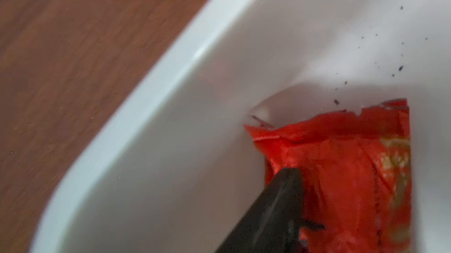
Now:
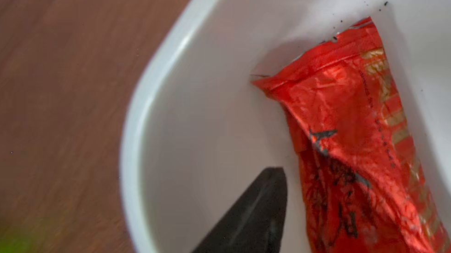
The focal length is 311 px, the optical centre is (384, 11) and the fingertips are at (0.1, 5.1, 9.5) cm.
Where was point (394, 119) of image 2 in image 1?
[400, 235]
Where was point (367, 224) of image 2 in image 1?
out of view
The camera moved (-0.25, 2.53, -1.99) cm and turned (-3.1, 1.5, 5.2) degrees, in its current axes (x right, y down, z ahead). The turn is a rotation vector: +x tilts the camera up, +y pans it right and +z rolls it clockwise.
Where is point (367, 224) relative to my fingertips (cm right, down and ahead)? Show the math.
Same point in image 1: out of view, so can't triangulate
Estimated depth ≈ 11.7 cm
Right of the camera ≈ -0.6 cm
Down from the camera ≈ 7.5 cm
From the fingertips = (right, down, depth) - fingertips = (-0.6, 7.5, 11.7) - (0.1, 5.1, 9.5) = (-0.7, 2.4, 2.2) cm
Would closing now pinch that exact spot? no
